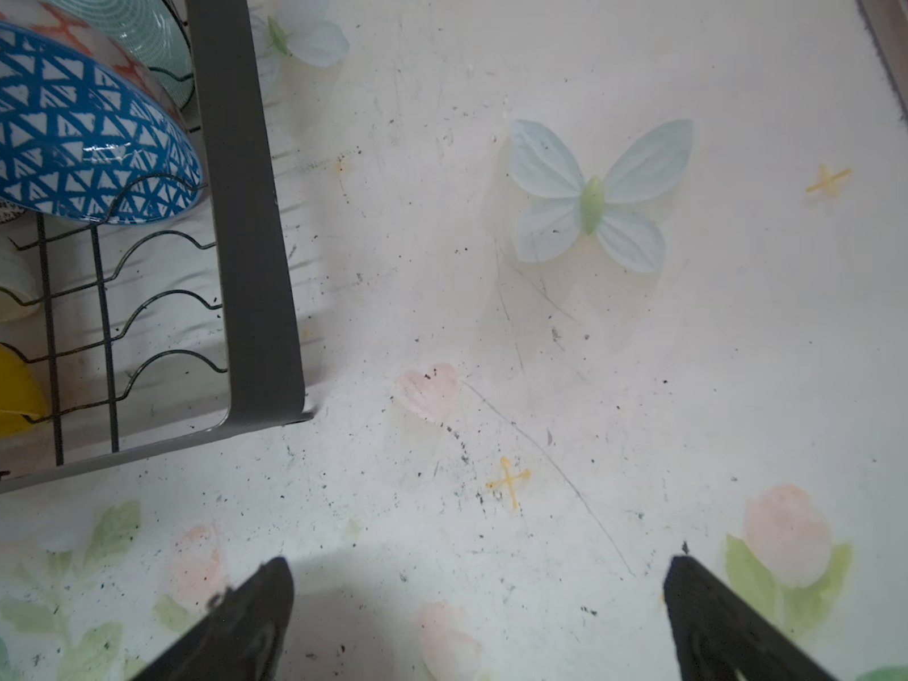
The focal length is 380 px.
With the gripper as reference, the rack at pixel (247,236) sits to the left.
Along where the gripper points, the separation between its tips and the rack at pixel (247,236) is 5.3 in.
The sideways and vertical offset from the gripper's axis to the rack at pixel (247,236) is 4.5 in left and 2.1 in up.
